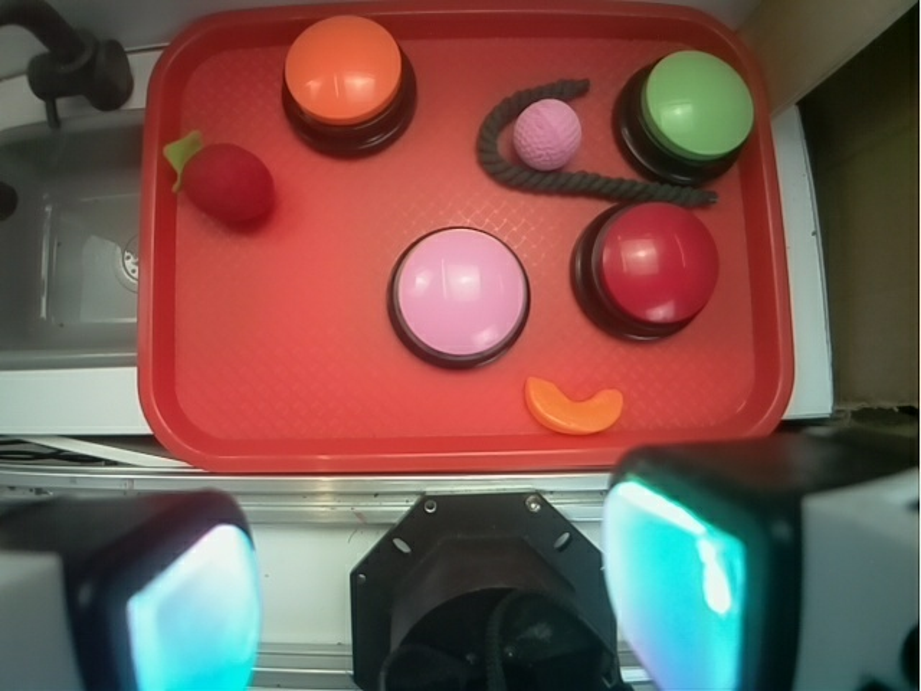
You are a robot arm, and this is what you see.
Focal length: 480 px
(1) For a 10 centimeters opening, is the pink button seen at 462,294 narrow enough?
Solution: yep
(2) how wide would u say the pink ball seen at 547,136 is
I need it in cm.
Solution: 4.1 centimeters
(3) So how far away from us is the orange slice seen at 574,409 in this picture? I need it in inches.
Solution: 11.5 inches
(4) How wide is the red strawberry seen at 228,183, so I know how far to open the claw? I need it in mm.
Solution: 42 millimeters
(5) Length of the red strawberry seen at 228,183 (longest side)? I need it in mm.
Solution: 74 millimeters
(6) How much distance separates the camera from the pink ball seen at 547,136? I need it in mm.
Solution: 269 millimeters
